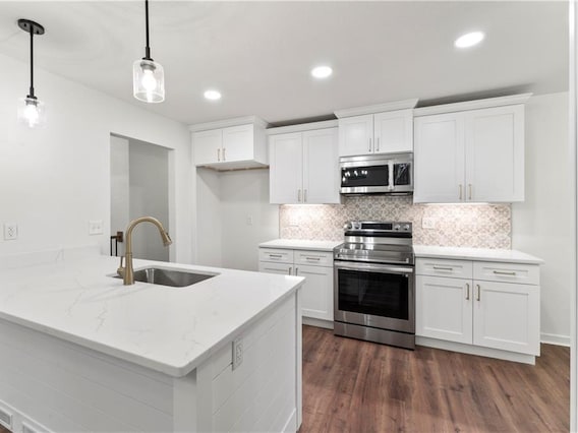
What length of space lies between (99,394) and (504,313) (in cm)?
298

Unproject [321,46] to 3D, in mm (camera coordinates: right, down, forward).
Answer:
(215, -1162, 1933)

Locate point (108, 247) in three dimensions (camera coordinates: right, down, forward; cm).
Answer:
(-173, 30, 262)

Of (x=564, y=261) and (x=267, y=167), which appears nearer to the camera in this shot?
(x=564, y=261)

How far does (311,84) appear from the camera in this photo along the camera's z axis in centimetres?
254

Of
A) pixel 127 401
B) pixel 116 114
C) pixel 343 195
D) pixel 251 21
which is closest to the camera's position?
pixel 127 401

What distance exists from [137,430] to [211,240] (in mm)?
3082

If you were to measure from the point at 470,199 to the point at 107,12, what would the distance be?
126 inches

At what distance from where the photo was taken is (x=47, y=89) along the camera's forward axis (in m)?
2.14

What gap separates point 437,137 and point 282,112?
1.65 m

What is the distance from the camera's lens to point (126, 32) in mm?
1716

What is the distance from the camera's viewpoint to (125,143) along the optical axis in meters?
4.07

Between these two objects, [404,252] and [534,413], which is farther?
[404,252]

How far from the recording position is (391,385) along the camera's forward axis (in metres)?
2.14

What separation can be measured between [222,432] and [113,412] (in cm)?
49

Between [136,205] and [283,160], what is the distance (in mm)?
2375

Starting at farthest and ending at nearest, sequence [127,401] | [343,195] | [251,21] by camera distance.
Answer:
[343,195] → [251,21] → [127,401]

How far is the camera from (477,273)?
8.47ft

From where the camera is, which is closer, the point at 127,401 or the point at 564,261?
the point at 127,401

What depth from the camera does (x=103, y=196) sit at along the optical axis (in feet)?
8.44

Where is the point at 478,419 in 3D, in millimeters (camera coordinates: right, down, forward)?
(1187, 1274, 1825)

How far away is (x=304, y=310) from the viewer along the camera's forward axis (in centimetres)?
320

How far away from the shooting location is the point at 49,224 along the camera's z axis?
7.05 feet
